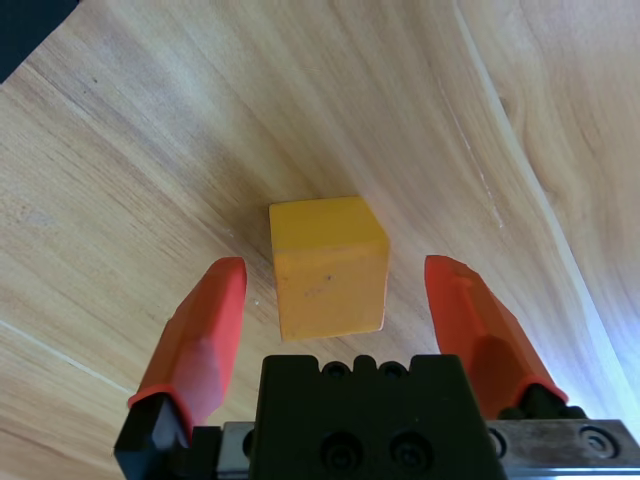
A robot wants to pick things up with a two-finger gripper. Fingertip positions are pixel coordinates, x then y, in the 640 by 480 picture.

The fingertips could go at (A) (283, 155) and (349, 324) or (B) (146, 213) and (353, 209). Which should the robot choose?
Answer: A

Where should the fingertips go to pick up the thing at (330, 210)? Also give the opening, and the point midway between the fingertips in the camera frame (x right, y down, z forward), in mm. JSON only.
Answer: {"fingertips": [[222, 261], [408, 245]], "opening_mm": 77, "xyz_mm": [0, 2, 162]}

